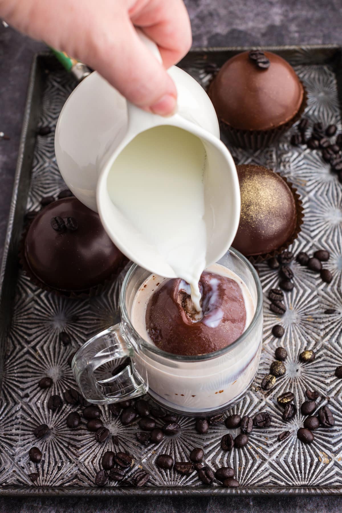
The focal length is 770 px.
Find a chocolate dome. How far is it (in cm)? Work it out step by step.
Pixel: (181, 318)
Opposite edges: (146, 327), (244, 306)
Span in the image = √((244 − 146)² + (327 − 306)²) = 100 px
Physical span ≈ 6.1 cm
Depth = focal length × physical span ÷ span in the image = 770 × 6.1 ÷ 100 = 47.0 cm
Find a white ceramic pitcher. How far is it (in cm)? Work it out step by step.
Pixel: (114, 131)
Opposite edges: (69, 98), (235, 232)
Span in the image = √((235 − 69)² + (232 − 98)²) = 213 px
Physical span ≈ 11.6 cm
Depth = focal length × physical span ÷ span in the image = 770 × 11.6 ÷ 213 = 41.9 cm
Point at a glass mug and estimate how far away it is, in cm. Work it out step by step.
Pixel: (167, 368)
Opposite edges: (75, 375), (261, 343)
Span in the image = √((261 − 75)² + (375 − 343)²) = 189 px
Physical span ≈ 11.7 cm
Depth = focal length × physical span ÷ span in the image = 770 × 11.7 ÷ 189 = 47.7 cm
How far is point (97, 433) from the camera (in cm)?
50.9
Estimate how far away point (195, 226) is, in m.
0.45
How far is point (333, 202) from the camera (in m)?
0.60
